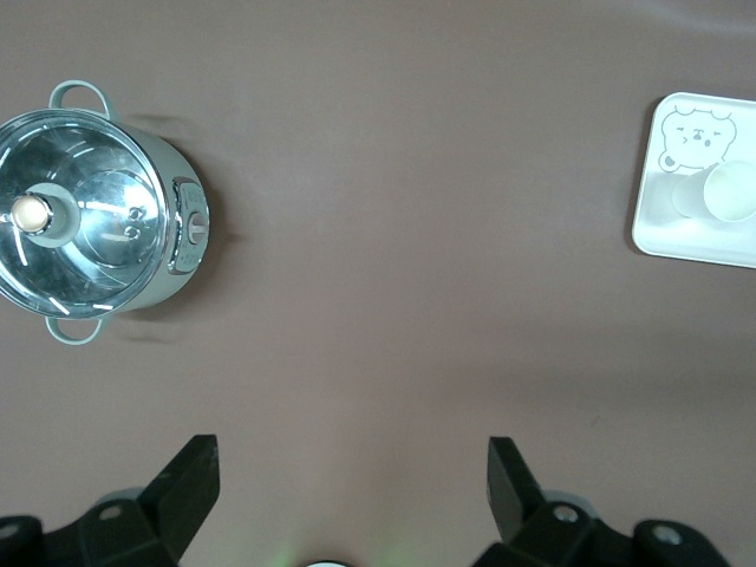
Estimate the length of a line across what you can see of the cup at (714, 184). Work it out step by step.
Physical size ≈ 6.4 cm
Edge pixels: (714, 165), (714, 219)
Size in the image = 219 - 165 = 54 px
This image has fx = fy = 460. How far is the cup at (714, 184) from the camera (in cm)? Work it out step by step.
Distance = focal length * physical size / size in the image = 460 * 6.4 / 54 = 54.5 cm
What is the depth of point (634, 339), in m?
0.663
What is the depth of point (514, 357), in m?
0.670
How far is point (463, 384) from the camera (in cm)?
67.5
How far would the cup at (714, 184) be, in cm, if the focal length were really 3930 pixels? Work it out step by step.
Distance = focal length * physical size / size in the image = 3930 * 6.4 / 54 = 465.8 cm
